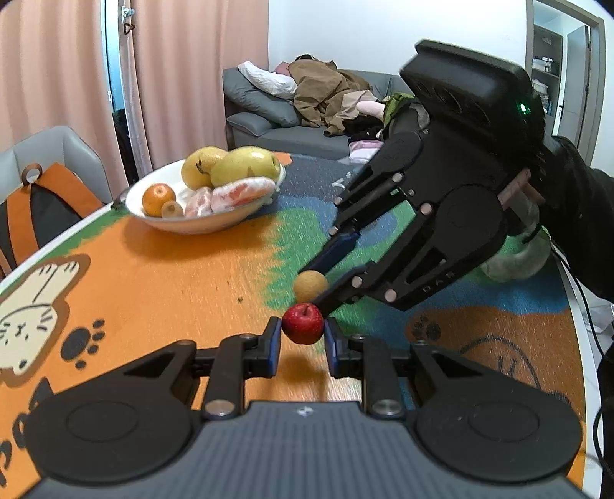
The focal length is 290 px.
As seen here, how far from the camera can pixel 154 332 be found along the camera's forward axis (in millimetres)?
195

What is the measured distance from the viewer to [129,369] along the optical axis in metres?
0.07

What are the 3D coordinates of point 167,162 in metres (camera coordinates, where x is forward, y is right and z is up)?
(1.568, -0.849, 0.582)

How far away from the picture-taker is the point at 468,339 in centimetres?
18.7

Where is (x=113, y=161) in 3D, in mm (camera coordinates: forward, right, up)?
(1214, -1016, 509)

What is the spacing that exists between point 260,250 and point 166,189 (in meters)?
0.15

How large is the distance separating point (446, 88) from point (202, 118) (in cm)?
196.1

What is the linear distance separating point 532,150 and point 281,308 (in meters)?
0.20

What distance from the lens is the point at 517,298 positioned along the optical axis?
0.712 feet

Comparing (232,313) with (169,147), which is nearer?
(232,313)

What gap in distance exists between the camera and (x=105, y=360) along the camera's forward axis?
0.17 m

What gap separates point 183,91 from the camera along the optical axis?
4.787 ft

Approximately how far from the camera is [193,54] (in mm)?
1392

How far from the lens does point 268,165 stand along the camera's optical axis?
297 mm

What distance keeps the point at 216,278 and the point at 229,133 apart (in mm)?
2070

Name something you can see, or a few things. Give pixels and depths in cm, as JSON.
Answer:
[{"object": "tan fruit", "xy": [311, 286], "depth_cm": 20.2}, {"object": "small red apple", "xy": [302, 323], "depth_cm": 15.0}, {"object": "sofa", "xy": [291, 127], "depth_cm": 195.0}, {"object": "white bowl", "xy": [134, 195], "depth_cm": 31.0}]

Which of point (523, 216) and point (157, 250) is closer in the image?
point (523, 216)

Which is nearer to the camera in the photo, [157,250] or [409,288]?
[409,288]
